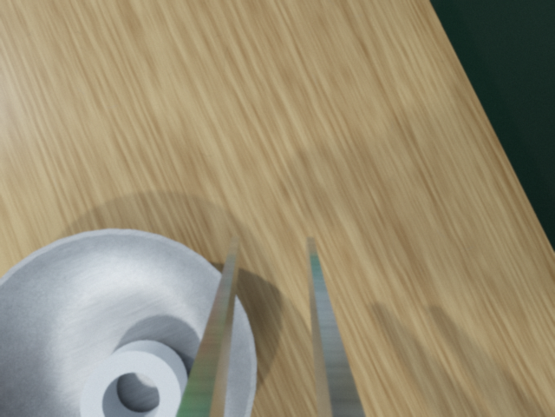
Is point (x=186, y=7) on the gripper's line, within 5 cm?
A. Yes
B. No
B.
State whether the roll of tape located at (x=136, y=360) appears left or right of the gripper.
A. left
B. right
A.
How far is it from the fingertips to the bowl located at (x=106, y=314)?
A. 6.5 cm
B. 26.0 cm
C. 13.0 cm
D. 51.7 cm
C.
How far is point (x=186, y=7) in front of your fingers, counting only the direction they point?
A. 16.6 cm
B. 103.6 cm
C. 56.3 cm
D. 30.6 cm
A.
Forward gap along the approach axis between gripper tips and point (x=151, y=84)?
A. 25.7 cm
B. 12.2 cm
B.
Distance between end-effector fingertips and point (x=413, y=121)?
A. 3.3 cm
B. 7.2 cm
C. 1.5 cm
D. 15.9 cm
D.
